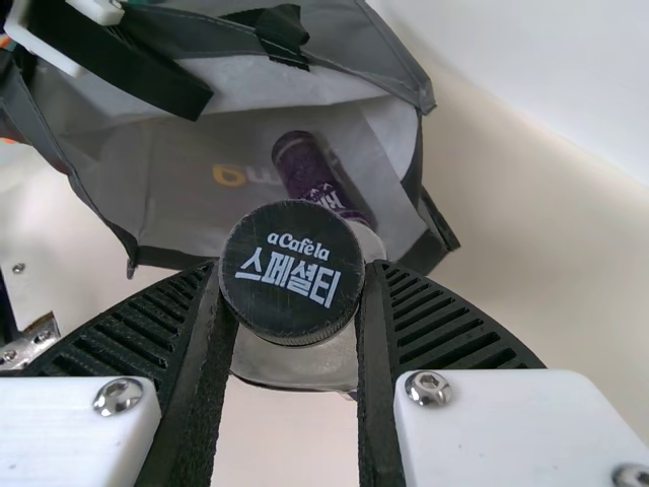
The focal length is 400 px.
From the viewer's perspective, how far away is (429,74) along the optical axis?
1.710 feet

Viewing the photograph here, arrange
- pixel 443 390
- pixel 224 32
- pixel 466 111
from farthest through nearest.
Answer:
1. pixel 466 111
2. pixel 224 32
3. pixel 443 390

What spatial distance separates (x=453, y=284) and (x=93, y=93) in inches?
12.80

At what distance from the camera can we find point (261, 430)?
1.112ft

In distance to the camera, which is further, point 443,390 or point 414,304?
point 414,304

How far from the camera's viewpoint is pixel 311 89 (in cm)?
26.5

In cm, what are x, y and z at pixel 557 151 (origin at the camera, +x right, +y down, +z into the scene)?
(25.2, -9.9, 42.9)

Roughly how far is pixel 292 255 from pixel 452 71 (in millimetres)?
495

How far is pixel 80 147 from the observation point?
26.0 cm

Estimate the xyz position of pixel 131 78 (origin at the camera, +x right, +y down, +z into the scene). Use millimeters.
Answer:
(-108, -91, 220)

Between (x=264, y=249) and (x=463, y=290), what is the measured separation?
1.016ft

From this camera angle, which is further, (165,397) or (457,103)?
(457,103)

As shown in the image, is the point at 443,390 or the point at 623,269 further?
the point at 623,269

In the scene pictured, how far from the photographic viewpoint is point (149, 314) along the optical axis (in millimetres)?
91

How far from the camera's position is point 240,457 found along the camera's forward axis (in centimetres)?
33.1

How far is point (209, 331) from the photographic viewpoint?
0.088 m

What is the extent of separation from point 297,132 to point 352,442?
30.6 cm

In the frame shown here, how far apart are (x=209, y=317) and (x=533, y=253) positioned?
365 millimetres

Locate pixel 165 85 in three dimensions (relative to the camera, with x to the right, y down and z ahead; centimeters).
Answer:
(-9.2, -9.1, 22.9)

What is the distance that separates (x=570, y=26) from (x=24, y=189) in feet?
2.187

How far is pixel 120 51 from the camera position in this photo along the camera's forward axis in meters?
0.210

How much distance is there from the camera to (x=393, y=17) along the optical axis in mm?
537

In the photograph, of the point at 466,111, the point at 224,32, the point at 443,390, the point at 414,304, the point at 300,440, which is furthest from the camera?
the point at 466,111
